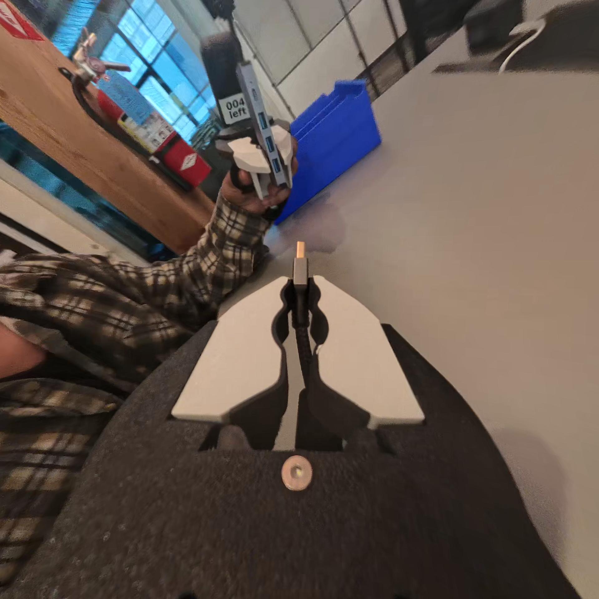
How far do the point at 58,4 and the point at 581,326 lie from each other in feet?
17.13

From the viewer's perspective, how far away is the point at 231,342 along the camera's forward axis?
0.09 meters

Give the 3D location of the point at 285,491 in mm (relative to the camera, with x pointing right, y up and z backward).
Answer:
(-3, -36, -47)

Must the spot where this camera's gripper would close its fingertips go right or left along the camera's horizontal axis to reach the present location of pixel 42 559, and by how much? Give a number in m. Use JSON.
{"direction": "left", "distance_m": 0.042}

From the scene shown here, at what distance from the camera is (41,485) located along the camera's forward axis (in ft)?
0.78

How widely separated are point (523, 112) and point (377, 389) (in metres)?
0.41

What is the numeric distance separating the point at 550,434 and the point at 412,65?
409.0 centimetres

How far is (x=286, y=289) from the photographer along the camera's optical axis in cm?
11.9

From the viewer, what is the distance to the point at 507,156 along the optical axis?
27.2 cm

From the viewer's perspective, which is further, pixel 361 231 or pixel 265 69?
pixel 265 69

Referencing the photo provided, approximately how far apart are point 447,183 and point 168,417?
1.195 feet

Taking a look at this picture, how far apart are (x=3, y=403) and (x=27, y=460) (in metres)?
0.06

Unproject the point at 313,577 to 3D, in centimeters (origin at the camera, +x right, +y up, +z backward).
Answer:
(0.2, -4.2, -3.8)

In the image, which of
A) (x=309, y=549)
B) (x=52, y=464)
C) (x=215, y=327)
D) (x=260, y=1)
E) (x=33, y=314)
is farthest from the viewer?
(x=260, y=1)

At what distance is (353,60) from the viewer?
4.00m

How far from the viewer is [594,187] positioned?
0.20 metres

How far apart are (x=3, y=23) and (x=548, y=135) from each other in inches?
41.56

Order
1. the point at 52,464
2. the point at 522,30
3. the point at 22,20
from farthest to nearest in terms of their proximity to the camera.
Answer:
the point at 22,20 → the point at 522,30 → the point at 52,464

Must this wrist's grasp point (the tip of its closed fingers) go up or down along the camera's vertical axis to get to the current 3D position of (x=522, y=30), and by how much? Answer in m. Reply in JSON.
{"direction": "up", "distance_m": 0.400}

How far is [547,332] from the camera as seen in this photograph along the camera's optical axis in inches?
6.51

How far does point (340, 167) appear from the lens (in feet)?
1.63

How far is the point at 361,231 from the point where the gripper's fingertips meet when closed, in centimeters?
24.8

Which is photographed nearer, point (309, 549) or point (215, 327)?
point (309, 549)

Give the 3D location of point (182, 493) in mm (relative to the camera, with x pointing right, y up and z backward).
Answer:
(-21, -35, -46)

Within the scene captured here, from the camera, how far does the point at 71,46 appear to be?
314.5 centimetres

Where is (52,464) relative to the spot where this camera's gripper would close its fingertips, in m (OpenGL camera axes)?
(-0.245, -0.172, -0.105)

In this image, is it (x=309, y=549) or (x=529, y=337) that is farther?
(x=529, y=337)
